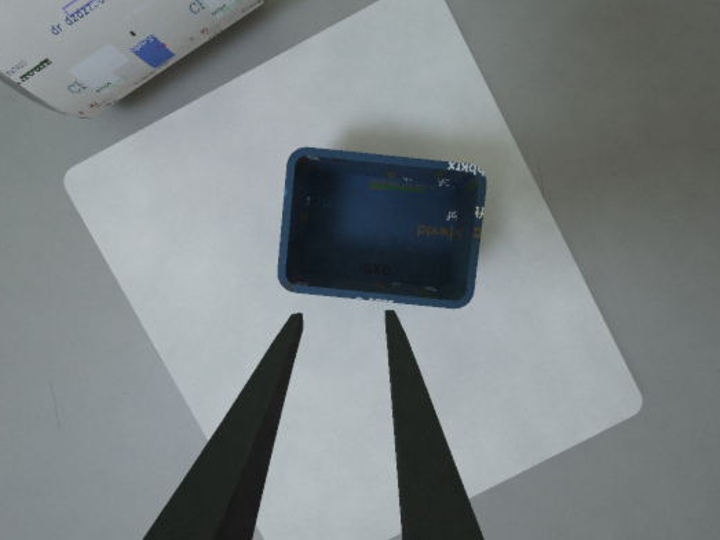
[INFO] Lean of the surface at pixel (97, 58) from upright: 20°
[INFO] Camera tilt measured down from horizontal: 84°
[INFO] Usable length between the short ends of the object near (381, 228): 8 cm
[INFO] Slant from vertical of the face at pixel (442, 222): 90°
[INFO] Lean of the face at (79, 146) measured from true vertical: 90°
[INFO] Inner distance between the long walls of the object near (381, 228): 6 cm
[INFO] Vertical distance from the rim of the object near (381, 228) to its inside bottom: 4 cm
